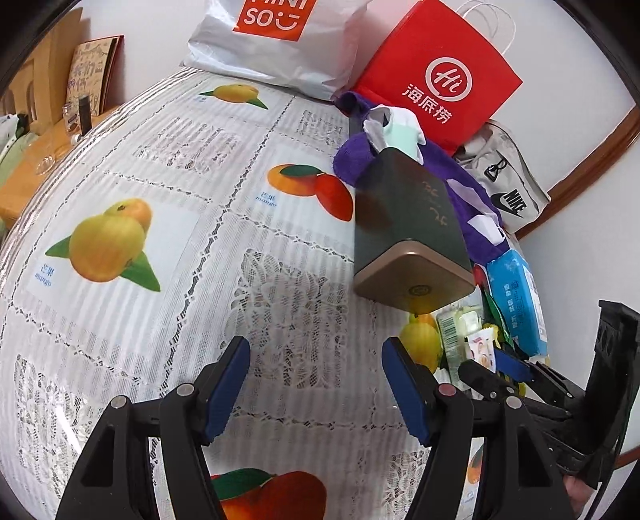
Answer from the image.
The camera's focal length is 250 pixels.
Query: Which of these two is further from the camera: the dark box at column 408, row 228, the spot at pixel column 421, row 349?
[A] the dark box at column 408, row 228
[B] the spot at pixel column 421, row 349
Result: B
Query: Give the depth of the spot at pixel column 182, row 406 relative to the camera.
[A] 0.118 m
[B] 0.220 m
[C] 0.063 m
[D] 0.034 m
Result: C
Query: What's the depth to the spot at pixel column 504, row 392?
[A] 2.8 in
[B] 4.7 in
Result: B
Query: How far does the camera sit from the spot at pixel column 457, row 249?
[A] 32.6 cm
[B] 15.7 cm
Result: B
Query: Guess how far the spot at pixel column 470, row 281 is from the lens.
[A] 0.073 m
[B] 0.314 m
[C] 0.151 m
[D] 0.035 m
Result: C
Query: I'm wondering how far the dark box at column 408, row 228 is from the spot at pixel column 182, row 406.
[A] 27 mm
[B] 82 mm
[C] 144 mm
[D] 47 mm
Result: C
